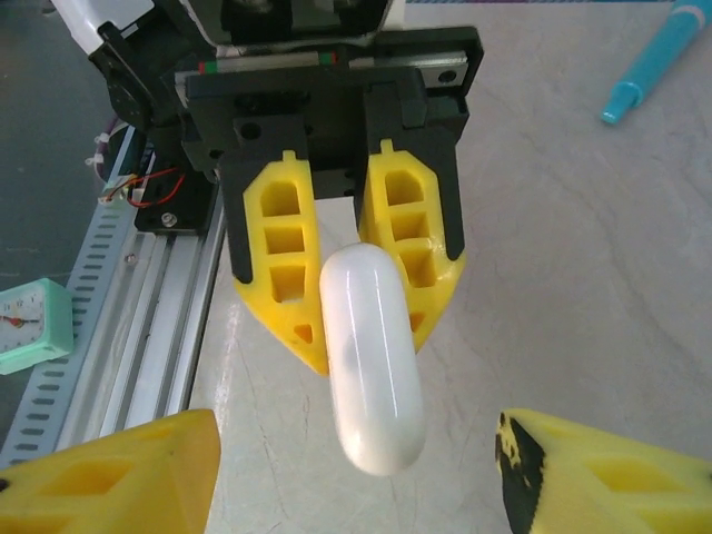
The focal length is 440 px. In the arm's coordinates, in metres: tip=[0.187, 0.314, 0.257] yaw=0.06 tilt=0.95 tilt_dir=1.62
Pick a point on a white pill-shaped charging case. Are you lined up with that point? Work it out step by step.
White pill-shaped charging case: at (372, 356)
Going straight down, the gripper lands at: (357, 438)
Gap right in the image ≈ 0.004 m
Gap up in the image ≈ 0.017 m
Image right, in the arm's axes = (cos(yaw), sin(yaw)) = (cos(0.06), sin(0.06)) = (0.998, 0.060)
Image up, in the arm's axes = (-sin(yaw), cos(yaw)) = (-0.060, 0.998)
Move = gap right × image right + gap up × image up = 0.004 × (0.998, 0.060) + 0.017 × (-0.060, 0.998) = (0.003, 0.017) m
Goal = tip + move = (0.187, 0.314) + (0.003, 0.017) = (0.190, 0.331) m
Distance to move = √(0.003² + 0.017²) = 0.017 m
Lined up (within 0.02 m)? 0.017 < 0.02, so yes
